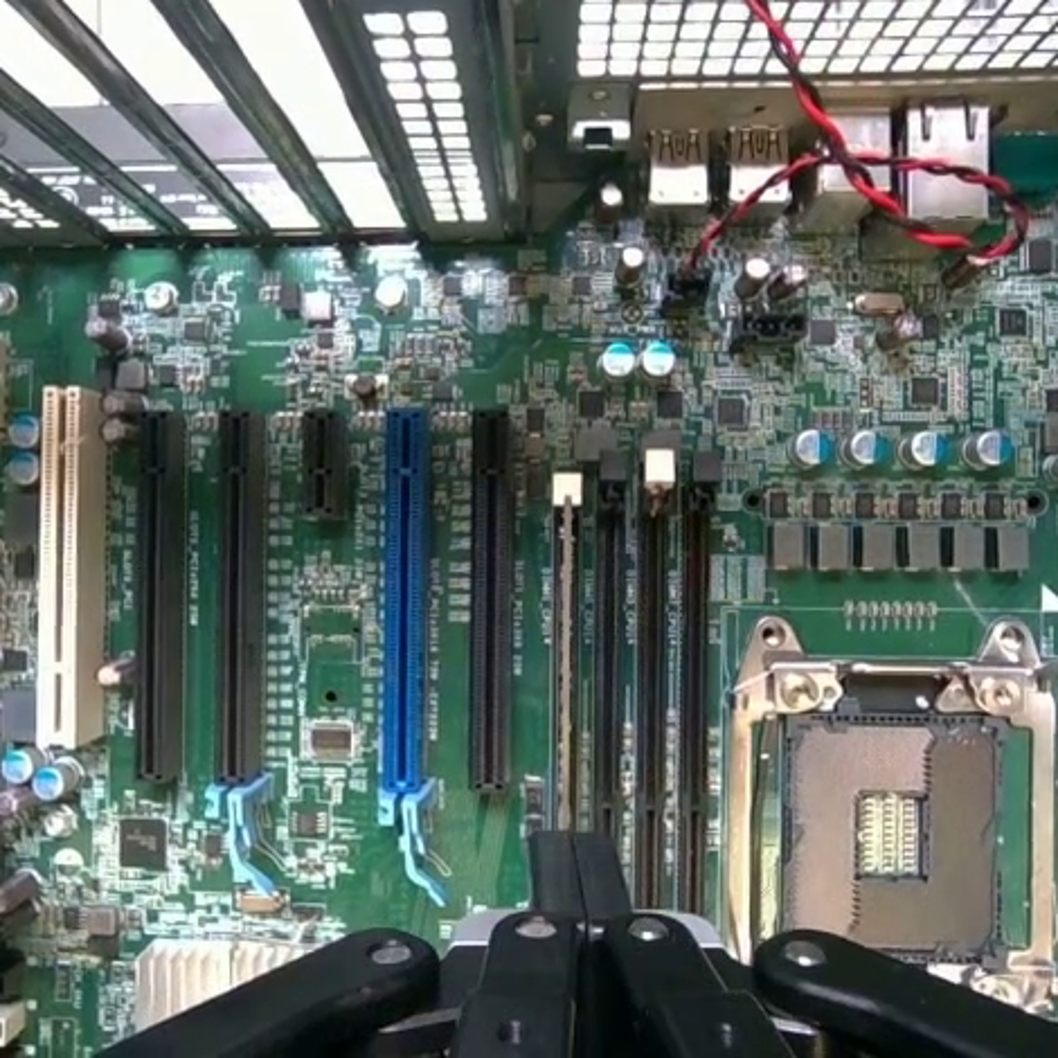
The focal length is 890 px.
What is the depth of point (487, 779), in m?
0.210
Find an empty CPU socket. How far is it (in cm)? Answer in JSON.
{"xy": [888, 822], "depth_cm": 21.0}
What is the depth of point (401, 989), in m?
0.088
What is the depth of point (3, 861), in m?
0.222
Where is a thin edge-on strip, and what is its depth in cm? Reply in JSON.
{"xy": [566, 631], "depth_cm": 21.2}
